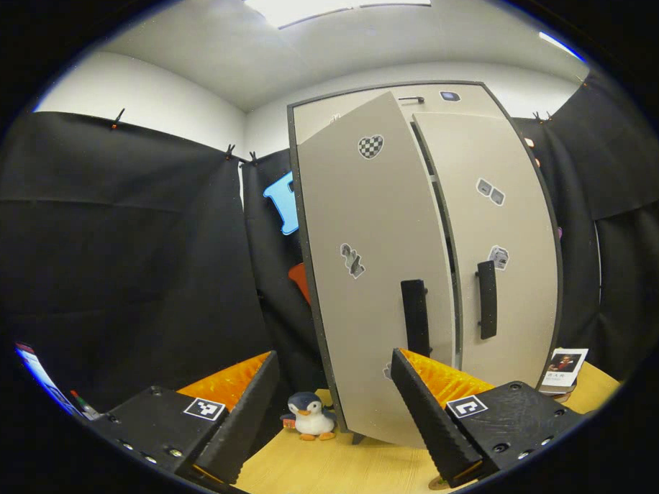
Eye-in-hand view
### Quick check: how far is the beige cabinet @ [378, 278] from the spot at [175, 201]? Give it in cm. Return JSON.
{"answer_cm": 87.6}

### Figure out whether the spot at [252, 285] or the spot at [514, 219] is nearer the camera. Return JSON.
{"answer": "spot at [514, 219]"}

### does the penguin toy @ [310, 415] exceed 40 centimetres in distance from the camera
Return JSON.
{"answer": true}

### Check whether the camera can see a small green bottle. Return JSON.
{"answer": false}

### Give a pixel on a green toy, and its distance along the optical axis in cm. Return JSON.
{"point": null, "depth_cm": null}

